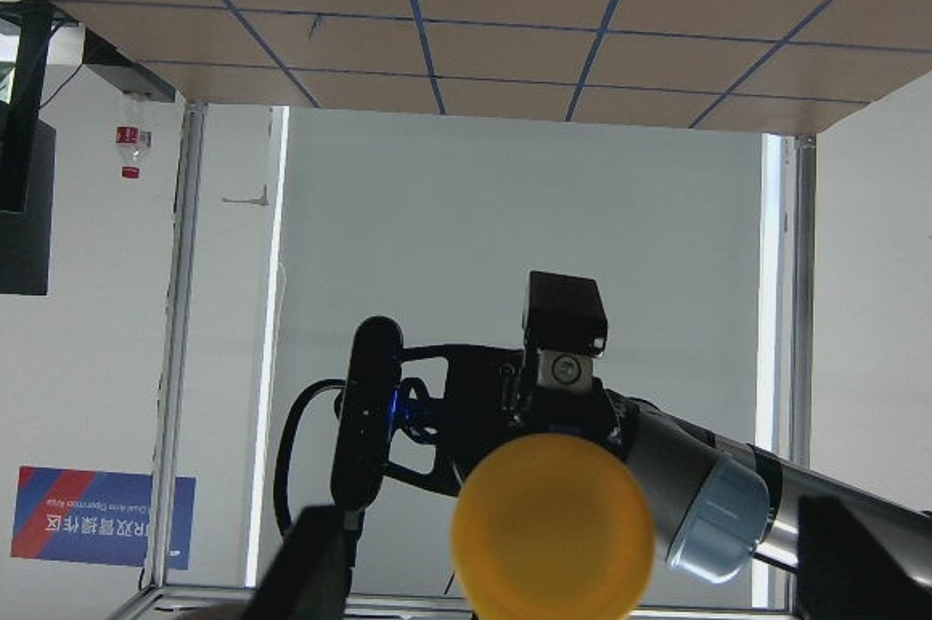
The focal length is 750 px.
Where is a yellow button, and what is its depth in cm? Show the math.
Position in the image: (551, 530)
Edges: (452, 534), (653, 534)
Size in pixels = 653 − 452 = 201 px
True size ≈ 5.8 cm
Distance from the camera = focal length × true size / size in pixels = 750 × 5.8 / 201 = 21.6 cm
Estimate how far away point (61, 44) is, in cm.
123.0
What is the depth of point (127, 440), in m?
2.401
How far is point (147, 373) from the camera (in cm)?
241.5
